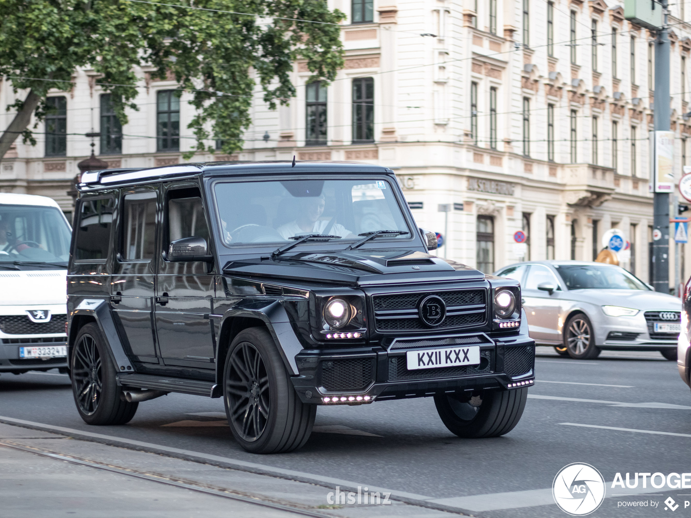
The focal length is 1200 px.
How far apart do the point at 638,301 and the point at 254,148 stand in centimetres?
2514

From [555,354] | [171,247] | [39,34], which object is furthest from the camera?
[39,34]

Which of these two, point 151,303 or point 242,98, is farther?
point 242,98

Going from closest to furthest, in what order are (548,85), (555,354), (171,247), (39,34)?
(171,247), (555,354), (39,34), (548,85)

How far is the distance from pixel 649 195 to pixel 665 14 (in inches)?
1212

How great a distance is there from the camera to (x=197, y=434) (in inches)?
359

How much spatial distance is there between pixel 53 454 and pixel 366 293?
2.38 meters

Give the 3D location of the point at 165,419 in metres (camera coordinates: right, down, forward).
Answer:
(-1.53, 1.37, 10.23)

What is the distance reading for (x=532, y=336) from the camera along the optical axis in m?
20.0

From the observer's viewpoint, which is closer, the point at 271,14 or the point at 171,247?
the point at 171,247

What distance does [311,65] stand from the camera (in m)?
34.4

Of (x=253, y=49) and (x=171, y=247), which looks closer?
(x=171, y=247)

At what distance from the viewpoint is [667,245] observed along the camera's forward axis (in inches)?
976

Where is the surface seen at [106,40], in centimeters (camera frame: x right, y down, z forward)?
(-616, -562, 3093)

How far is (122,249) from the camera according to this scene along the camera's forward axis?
31.4 ft

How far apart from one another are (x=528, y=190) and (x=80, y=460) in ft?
123

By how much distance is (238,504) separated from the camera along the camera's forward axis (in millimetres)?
5971

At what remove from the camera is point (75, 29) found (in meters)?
30.2

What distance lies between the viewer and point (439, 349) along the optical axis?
7.41m

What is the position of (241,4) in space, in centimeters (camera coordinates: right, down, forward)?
(-288, -705, 3319)

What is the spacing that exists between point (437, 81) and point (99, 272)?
2979cm

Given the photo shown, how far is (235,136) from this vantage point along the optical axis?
33.6 m

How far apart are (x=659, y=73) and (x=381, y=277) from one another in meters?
19.5
